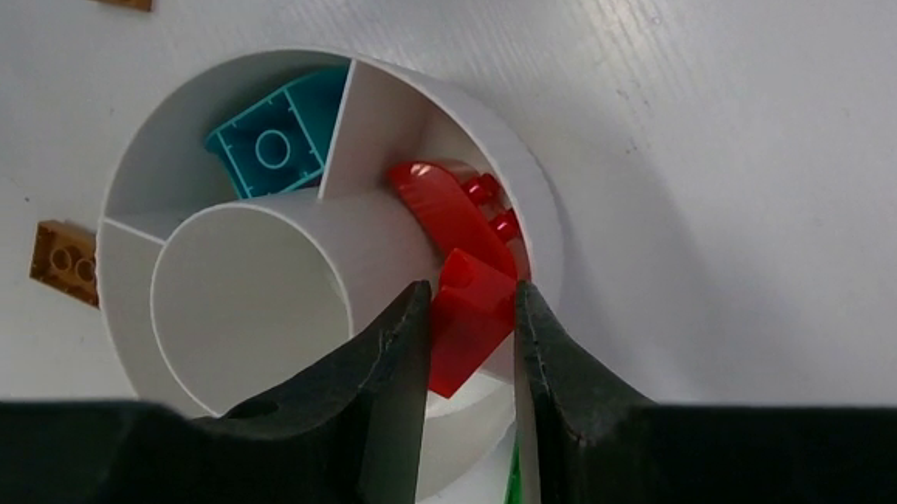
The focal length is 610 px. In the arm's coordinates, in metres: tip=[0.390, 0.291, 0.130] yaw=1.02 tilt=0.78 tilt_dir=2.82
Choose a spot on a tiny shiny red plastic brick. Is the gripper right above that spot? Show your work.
Tiny shiny red plastic brick: at (470, 304)
Spot straight below the gripper: (472, 295)
Offset right in the picture ≈ 0.003 m
Offset up in the picture ≈ 0.001 m
Picture right, in the arm's axes = (cos(yaw), sin(yaw)) = (cos(1.02), sin(1.02)) = (0.523, 0.852)
Picture up, in the arm's axes = (-sin(yaw), cos(yaw)) = (-0.852, 0.523)
Move = offset right × picture right + offset up × picture up = 0.003 × (0.523, 0.852) + 0.001 × (-0.852, 0.523) = (0.001, 0.003) m
Target = tip + move = (0.390, 0.291) + (0.001, 0.003) = (0.391, 0.294) m
Length of the move = √(0.001² + 0.003²) = 0.003 m
Lined up (within 0.02 m)? 0.003 < 0.02, so yes
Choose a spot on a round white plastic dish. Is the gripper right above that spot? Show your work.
Round white plastic dish: at (251, 301)
Spot straight below the gripper: (472, 295)
Offset right in the picture ≈ -0.071 m
Offset up in the picture ≈ -0.010 m
Picture right, in the arm's axes = (cos(yaw), sin(yaw)) = (cos(1.02), sin(1.02)) = (0.523, 0.852)
Picture up, in the arm's axes = (-sin(yaw), cos(yaw)) = (-0.852, 0.523)
Move = offset right × picture right + offset up × picture up = -0.071 × (0.523, 0.852) + (-0.010) × (-0.852, 0.523) = (-0.029, -0.066) m
Target = tip + move = (0.390, 0.291) + (-0.029, -0.066) = (0.361, 0.225) m
Length of the move = √((-0.029)² + (-0.066)²) = 0.072 m
Lined up (within 0.02 m)? 0.072 ≥ 0.02, so no
